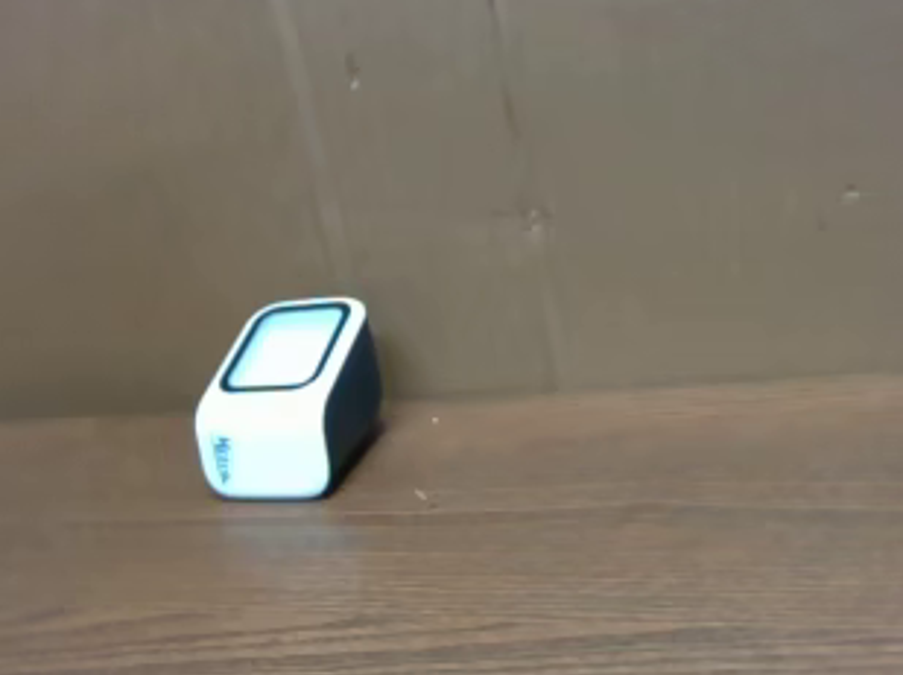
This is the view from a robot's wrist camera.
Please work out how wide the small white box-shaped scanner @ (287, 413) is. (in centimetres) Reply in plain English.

The estimated width of the small white box-shaped scanner @ (287, 413) is 11.0 cm.

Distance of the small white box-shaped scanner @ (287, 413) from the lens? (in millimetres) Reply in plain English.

The distance from the camera to the small white box-shaped scanner @ (287, 413) is 562 mm.

